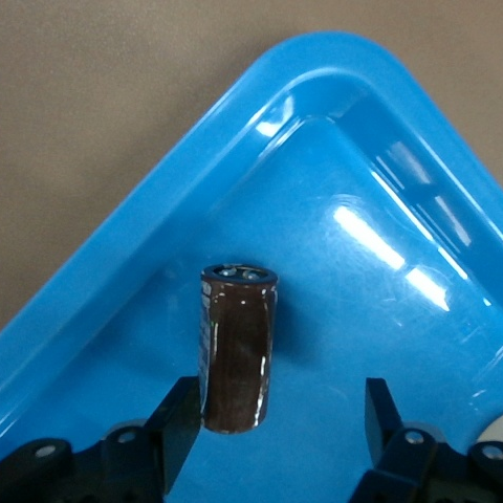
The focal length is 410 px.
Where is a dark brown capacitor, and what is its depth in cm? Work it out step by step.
Position in the image: (237, 292)
Edges: (200, 348), (271, 349)
Apparent size = sqrt((271 - 200)^2 + (349 - 348)^2) = 71 px
Actual size: about 2.5 cm
Depth = focal length * actual size / apparent size = 410 * 2.5 / 71 = 14.4 cm
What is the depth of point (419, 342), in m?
0.19
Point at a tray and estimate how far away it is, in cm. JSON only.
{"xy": [326, 175], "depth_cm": 16.7}
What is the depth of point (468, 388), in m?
0.20
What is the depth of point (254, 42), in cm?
15.4
